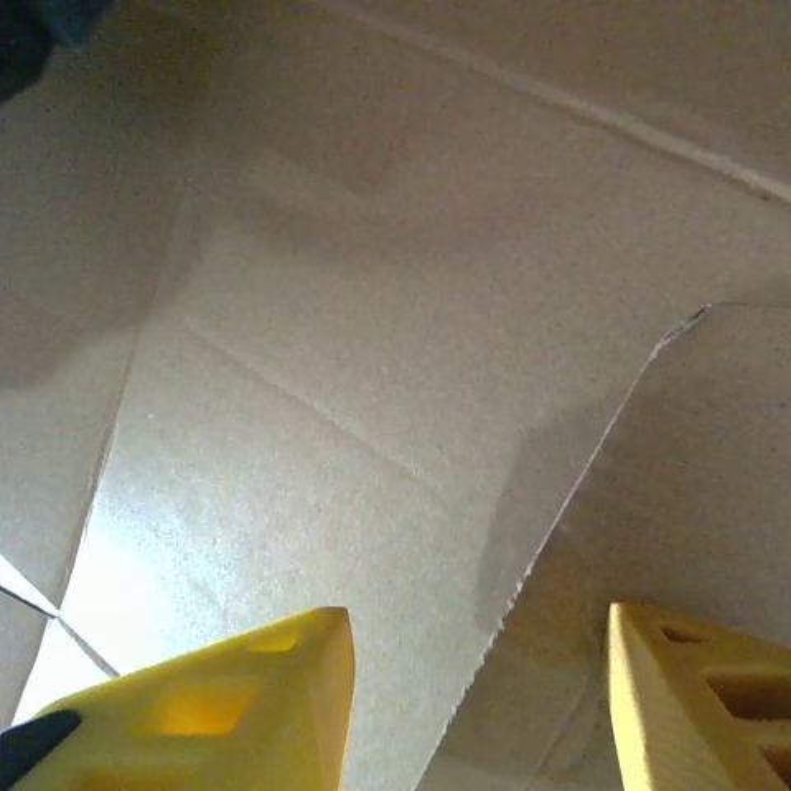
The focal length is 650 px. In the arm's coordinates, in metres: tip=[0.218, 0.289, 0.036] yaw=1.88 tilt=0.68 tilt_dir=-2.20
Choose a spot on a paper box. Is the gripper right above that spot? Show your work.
Paper box: pixel (444, 379)
Spot straight below the gripper: (499, 627)
Error right in the image: about -0.006 m
Error up in the image: about 0.039 m
Image right, in the arm's axes = (cos(yaw), sin(yaw)) = (cos(1.88), sin(1.88)) = (-0.304, 0.953)
Image up, in the arm's axes = (-sin(yaw), cos(yaw)) = (-0.953, -0.304)
Move = error right * image right + error up * image up = -0.006 * (-0.304, 0.953) + 0.039 * (-0.953, -0.304) = (-0.035, -0.018) m
New position = tip + move = (0.218, 0.289) + (-0.035, -0.018) = (0.183, 0.271) m
Distance to move = sqrt((-0.035)^2 + (-0.018)^2) = 0.039 m
Lined up (within 0.02 m)? 0.039 >= 0.02, so no
